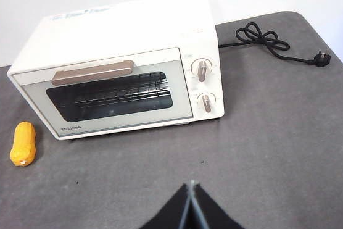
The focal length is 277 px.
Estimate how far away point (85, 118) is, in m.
0.560
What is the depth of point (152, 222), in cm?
9.1
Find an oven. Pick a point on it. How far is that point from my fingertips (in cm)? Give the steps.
Where the fingertips would meet: pixel (195, 203), depth: about 12.3 cm
Oven: pixel (114, 19), depth: about 53.9 cm
Ahead = object depth - fingertip depth = 53.9 - 12.3 = 41.6 cm
Right of the fingertips: about -15.3 cm
Down from the fingertips: about -25.5 cm
Total distance = sqrt(ahead^2 + right^2 + down^2) = sqrt(41.6^2 + (-15.3)^2 + (-25.5)^2) = 51.1 cm
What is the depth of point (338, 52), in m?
1.028
